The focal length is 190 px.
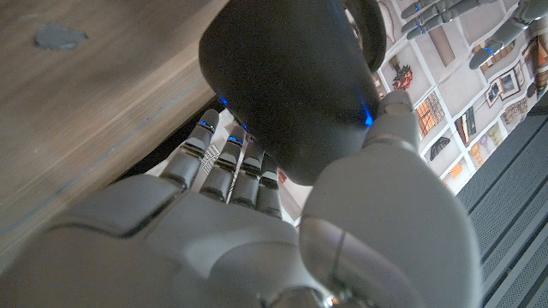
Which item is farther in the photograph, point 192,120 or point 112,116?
point 192,120

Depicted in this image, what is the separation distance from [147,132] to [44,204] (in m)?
0.170

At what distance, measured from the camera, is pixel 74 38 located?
0.106 metres

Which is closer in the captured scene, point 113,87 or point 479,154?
point 113,87

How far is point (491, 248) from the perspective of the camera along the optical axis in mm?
1132

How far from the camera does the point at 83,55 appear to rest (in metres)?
0.119

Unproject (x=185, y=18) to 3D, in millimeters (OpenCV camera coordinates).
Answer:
(-71, -109, 159)

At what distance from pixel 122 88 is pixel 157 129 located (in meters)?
0.224

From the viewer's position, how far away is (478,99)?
2.471ft

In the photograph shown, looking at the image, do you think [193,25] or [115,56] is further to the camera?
[193,25]

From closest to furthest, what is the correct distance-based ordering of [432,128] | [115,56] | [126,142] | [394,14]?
[115,56] < [126,142] < [394,14] < [432,128]

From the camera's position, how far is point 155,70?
0.194 meters

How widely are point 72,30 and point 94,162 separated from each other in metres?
0.259

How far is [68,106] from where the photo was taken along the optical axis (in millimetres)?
147

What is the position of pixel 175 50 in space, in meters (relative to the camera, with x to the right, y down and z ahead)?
(-0.095, -0.099, 0.189)

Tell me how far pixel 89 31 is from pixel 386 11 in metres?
0.795

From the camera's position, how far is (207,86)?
38.9cm

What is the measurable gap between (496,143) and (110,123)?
1.273 meters

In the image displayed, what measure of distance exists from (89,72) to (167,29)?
0.209 ft

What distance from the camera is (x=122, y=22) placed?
0.119m

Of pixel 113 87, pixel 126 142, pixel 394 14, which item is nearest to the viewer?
pixel 113 87

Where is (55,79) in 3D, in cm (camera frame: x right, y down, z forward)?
(-13.5, -4.6, 11.9)

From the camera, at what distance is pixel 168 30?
0.157m
